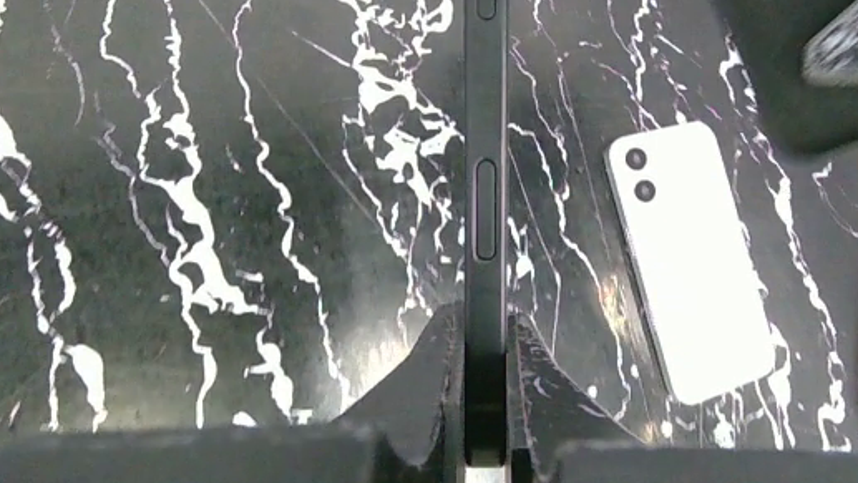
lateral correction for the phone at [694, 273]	right
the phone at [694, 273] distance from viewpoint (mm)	353
